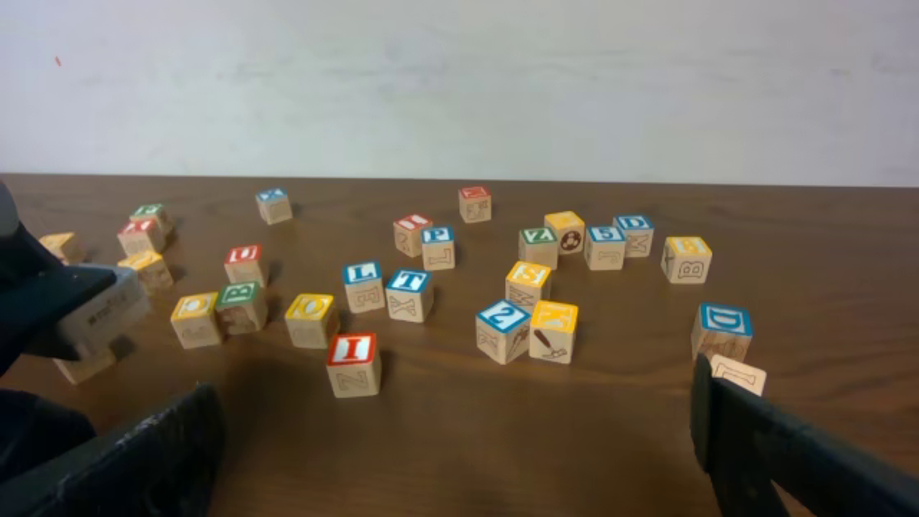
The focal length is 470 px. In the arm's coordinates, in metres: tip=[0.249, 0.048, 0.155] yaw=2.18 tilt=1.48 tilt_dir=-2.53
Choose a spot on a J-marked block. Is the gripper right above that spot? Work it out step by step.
J-marked block: pixel (722, 331)
Going straight down, the gripper lands: below the image
Offset right in the image ≈ 0.172 m
Offset up in the image ≈ 0.186 m
Image right, in the arm's axes = (cos(yaw), sin(yaw)) = (cos(2.18), sin(2.18)) = (-0.572, 0.820)
Image up, in the arm's axes = (-sin(yaw), cos(yaw)) = (-0.820, -0.572)
Move = offset right × image right + offset up × image up = 0.172 × (-0.572, 0.820) + 0.186 × (-0.820, -0.572) = (-0.251, 0.035) m
Target = tip + move = (0.249, 0.048) + (-0.251, 0.035) = (-0.002, 0.083) m
Distance to move = √((-0.251)² + 0.035²) = 0.253 m
Lined up (within 0.02 m)? 0.253 ≥ 0.02, so no
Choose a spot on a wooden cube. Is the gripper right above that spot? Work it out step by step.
Wooden cube: pixel (352, 365)
Going straight down, the gripper lands: below the image
Offset right in the image ≈ -0.077 m
Offset up in the image ≈ 0.161 m
Image right, in the arm's axes = (cos(yaw), sin(yaw)) = (cos(2.18), sin(2.18)) = (-0.572, 0.820)
Image up, in the arm's axes = (-sin(yaw), cos(yaw)) = (-0.820, -0.572)
Move = offset right × image right + offset up × image up = -0.077 × (-0.572, 0.820) + 0.161 × (-0.820, -0.572) = (-0.088, -0.155) m
Target = tip + move = (0.249, 0.048) + (-0.088, -0.155) = (0.161, -0.107) m
Distance to move = √((-0.088)² + (-0.155)²) = 0.178 m
Lined up (within 0.02 m)? 0.178 ≥ 0.02, so no
